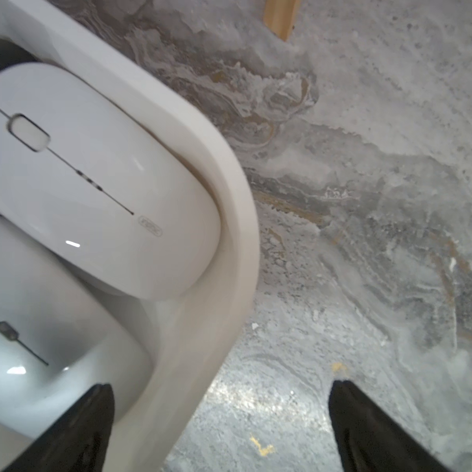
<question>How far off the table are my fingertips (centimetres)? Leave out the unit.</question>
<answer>5.3</answer>
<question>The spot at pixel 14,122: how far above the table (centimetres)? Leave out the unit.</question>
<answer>4.7</answer>
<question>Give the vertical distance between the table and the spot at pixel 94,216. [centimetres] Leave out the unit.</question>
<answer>4.4</answer>
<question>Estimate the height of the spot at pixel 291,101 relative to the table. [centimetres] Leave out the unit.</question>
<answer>0.0</answer>
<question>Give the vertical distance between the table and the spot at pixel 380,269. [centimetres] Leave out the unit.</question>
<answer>0.0</answer>
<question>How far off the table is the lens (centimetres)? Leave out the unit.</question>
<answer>14.4</answer>
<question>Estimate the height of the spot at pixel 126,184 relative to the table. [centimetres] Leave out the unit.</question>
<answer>4.2</answer>
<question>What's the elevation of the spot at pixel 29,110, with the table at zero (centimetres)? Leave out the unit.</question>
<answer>4.5</answer>
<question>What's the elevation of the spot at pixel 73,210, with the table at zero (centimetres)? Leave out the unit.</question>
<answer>4.6</answer>
